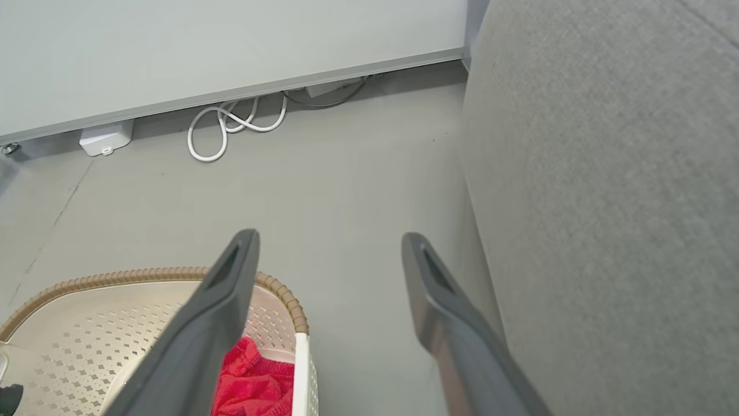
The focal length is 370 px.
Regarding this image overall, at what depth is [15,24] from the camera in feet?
1.59

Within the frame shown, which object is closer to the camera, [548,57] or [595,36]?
[595,36]

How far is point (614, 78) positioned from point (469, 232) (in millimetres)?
339

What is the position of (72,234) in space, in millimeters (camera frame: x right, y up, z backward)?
(-497, -44, -549)

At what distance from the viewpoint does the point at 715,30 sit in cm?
13.1

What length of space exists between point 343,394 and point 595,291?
0.969ft

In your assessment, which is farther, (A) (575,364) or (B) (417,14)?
(B) (417,14)

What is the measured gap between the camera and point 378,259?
1.547 ft

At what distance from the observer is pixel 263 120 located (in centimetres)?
67.6

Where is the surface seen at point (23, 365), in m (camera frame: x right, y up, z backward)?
(-0.321, -0.146, -0.288)

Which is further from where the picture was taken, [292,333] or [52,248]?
[52,248]

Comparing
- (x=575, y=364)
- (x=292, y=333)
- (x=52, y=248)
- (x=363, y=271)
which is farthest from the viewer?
(x=52, y=248)

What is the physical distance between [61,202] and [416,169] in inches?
25.06

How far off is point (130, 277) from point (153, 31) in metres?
0.42

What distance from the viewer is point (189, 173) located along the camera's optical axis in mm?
611

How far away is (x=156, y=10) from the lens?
505 mm

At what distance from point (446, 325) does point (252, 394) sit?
0.32 meters

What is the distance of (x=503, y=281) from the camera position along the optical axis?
0.27 metres

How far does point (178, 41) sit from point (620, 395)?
2.146 feet

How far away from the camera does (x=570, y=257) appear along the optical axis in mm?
178

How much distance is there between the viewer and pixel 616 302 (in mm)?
145

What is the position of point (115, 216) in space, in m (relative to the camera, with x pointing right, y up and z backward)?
(-0.429, -0.014, -0.565)

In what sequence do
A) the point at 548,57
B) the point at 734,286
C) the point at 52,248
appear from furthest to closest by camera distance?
1. the point at 52,248
2. the point at 548,57
3. the point at 734,286
